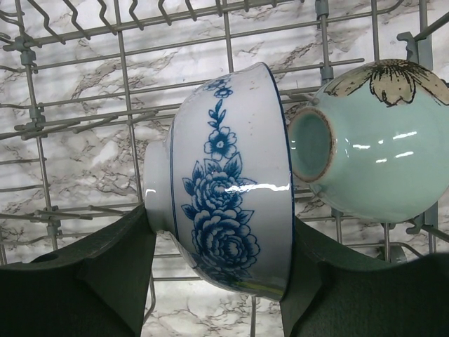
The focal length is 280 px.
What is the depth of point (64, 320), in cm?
6.7
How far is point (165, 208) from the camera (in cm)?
11.0
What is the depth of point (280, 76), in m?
0.29
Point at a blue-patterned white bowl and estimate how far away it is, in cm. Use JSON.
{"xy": [217, 178], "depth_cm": 9.6}
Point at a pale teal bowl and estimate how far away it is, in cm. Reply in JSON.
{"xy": [370, 147], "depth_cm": 16.2}
